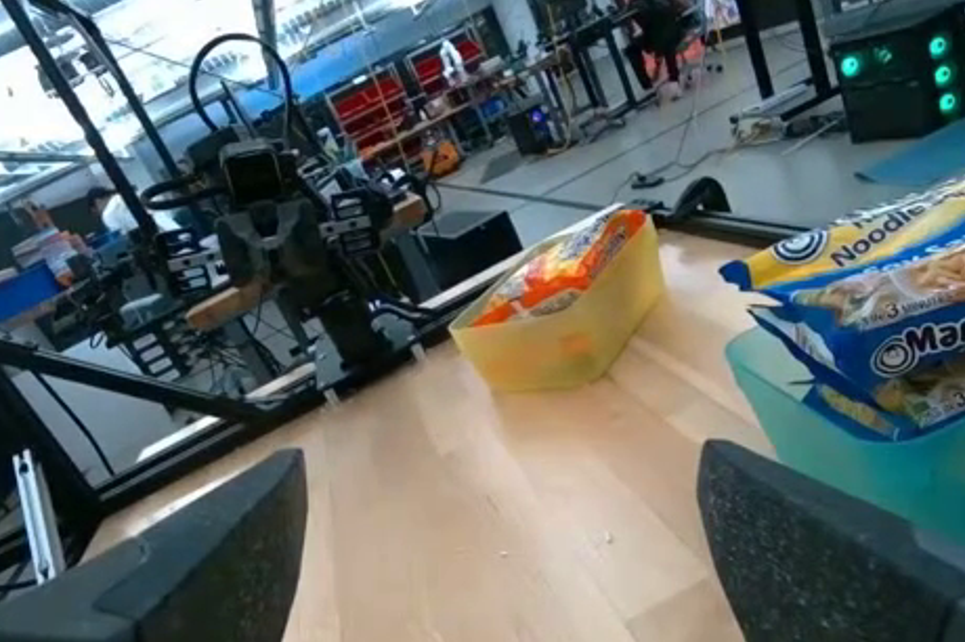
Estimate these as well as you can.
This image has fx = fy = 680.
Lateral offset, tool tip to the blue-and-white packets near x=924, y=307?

right by 17.5 cm

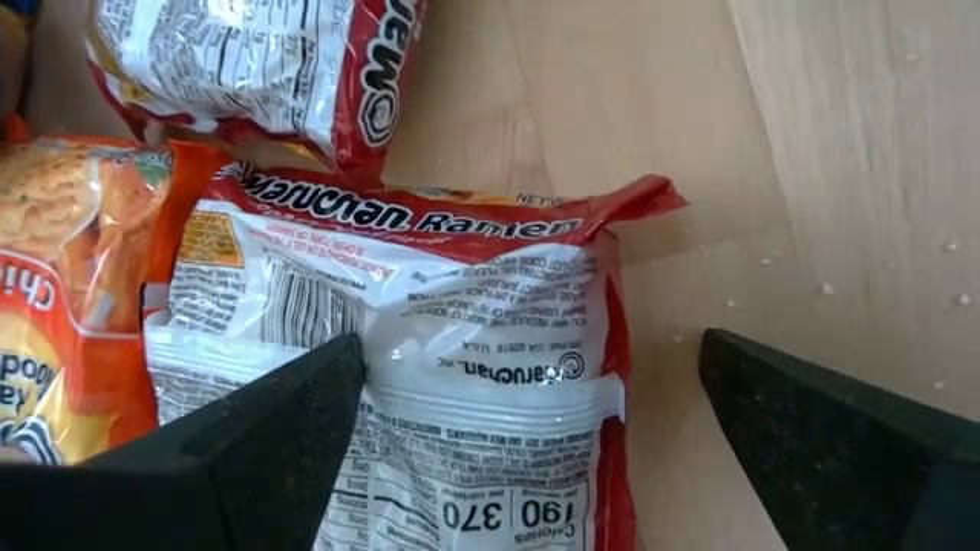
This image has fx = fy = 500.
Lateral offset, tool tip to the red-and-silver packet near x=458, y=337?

left by 1.7 cm

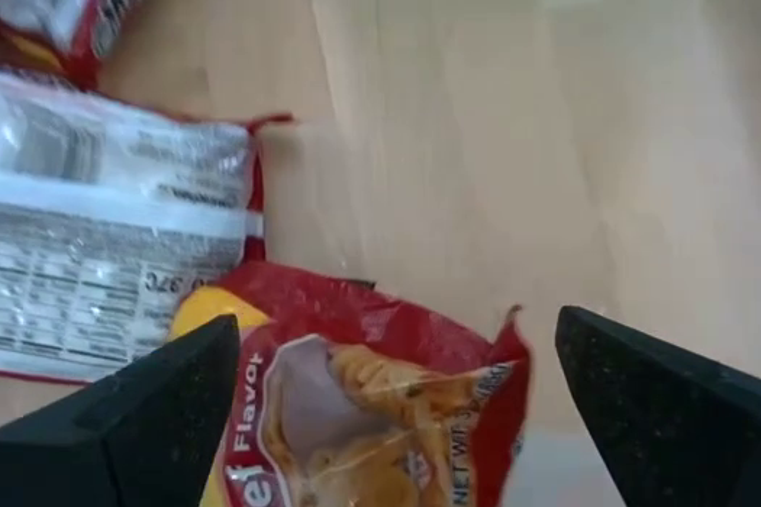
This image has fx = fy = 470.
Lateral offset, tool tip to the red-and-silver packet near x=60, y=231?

left by 10.5 cm

